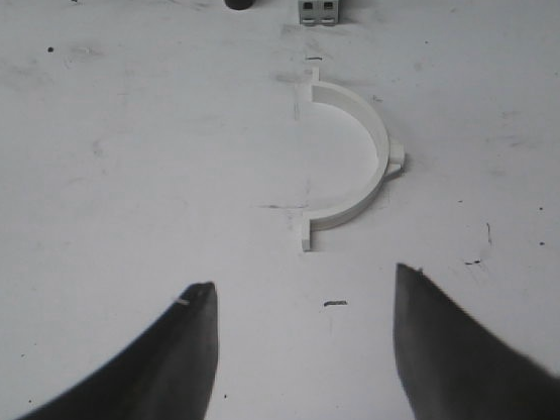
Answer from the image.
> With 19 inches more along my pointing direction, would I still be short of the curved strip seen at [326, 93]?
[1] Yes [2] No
2
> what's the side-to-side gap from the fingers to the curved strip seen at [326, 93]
Right 0.6 inches
